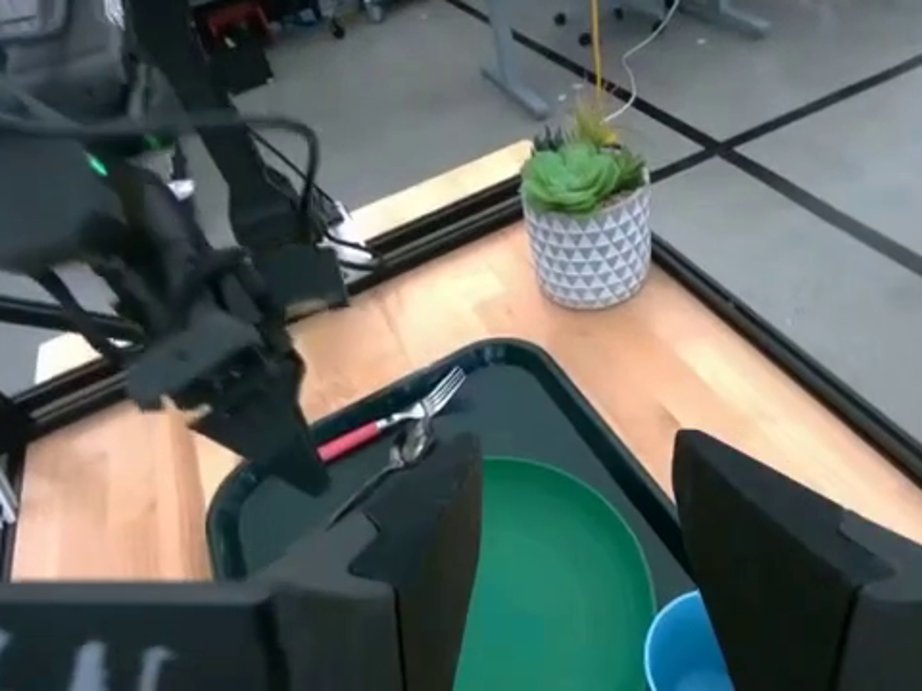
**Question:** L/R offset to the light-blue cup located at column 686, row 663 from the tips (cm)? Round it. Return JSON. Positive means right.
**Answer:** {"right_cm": 10}

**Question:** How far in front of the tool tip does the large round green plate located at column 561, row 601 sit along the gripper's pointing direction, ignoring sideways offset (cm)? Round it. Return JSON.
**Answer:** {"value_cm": 27}

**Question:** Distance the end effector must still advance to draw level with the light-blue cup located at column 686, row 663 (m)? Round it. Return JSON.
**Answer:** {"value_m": 0.20}

